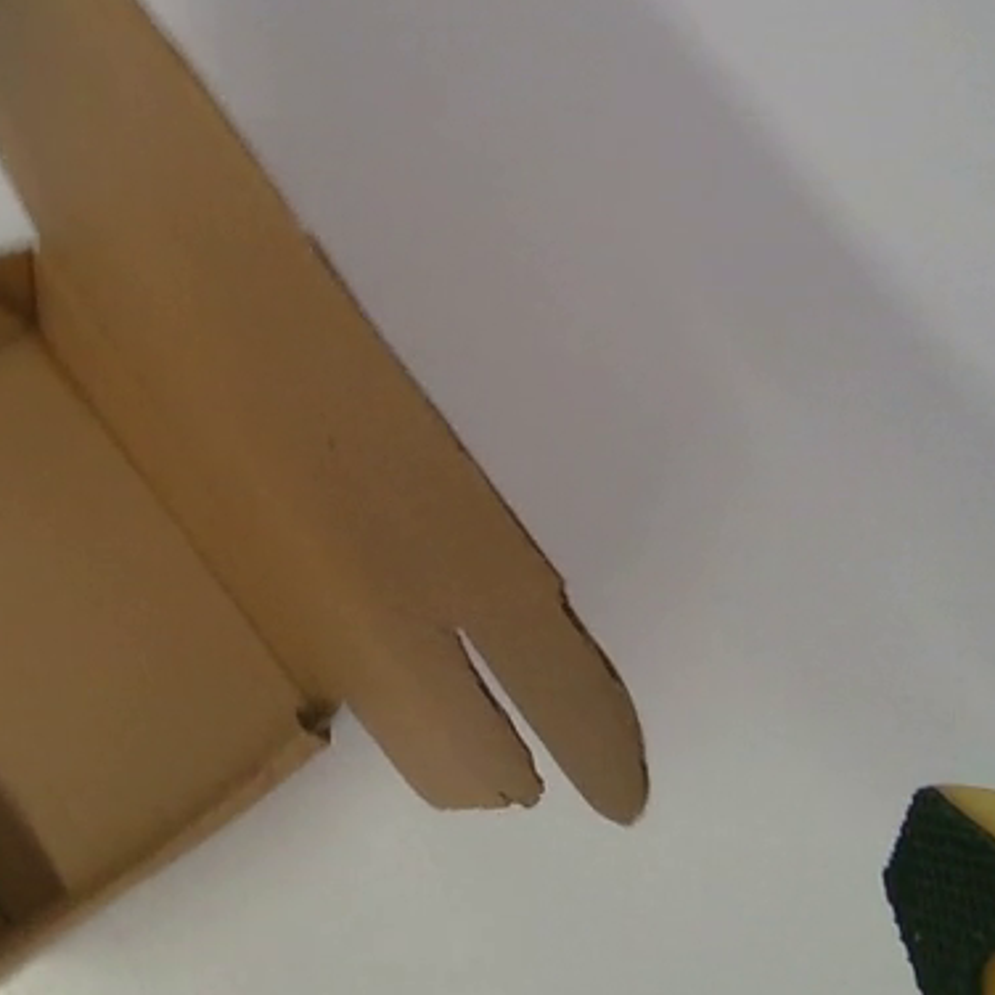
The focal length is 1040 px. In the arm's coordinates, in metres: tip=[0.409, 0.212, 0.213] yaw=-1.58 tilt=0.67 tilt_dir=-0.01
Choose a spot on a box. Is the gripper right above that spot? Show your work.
Box: pixel (22, 617)
Spot straight below the gripper: (377, 737)
Offset right in the image: about -0.100 m
Offset up in the image: about 0.033 m
Image right, in the arm's axes = (cos(yaw), sin(yaw)) = (cos(-1.58), sin(-1.58)) = (-0.009, -1.000)
Image up, in the arm's axes = (-sin(yaw), cos(yaw)) = (1.000, -0.009)
Move = offset right * image right + offset up * image up = -0.100 * (-0.009, -1.000) + 0.033 * (1.000, -0.009) = (0.034, 0.100) m
Goal = tip + move = (0.409, 0.212) + (0.034, 0.100) = (0.443, 0.312) m
Distance to move = sqrt(0.034^2 + 0.100^2) = 0.106 m
Lined up (within 0.02 m)? 0.106 >= 0.02, so no
